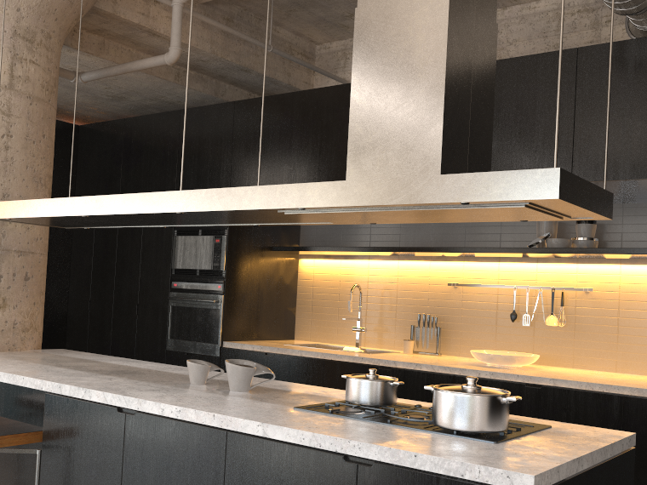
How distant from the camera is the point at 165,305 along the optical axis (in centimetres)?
683

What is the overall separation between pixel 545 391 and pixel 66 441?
2943mm

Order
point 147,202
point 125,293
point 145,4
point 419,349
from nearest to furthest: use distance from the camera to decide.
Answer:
point 147,202
point 145,4
point 419,349
point 125,293

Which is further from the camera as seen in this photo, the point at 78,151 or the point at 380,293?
the point at 78,151

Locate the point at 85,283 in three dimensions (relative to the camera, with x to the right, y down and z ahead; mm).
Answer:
(-2405, 417, 7549)

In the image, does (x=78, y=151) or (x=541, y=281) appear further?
(x=78, y=151)

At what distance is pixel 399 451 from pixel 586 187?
1.01m

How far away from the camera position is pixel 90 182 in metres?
7.63

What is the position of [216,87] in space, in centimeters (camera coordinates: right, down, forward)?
(-98, -143, 699)

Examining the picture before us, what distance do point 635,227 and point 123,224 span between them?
362 centimetres

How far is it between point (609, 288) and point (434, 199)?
3.58 m

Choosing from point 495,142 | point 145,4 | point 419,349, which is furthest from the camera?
point 419,349

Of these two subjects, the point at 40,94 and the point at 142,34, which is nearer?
the point at 40,94

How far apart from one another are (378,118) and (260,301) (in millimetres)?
4295

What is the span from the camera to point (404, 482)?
2160 millimetres

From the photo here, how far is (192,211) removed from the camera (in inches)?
122

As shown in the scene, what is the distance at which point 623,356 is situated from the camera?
17.8 feet

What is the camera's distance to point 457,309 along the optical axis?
20.4 feet

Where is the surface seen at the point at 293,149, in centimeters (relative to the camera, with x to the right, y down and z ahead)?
(-24, -75, 610)

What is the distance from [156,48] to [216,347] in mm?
2523

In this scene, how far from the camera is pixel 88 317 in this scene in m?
7.47

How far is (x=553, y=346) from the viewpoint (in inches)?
226

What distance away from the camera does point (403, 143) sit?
2605 mm
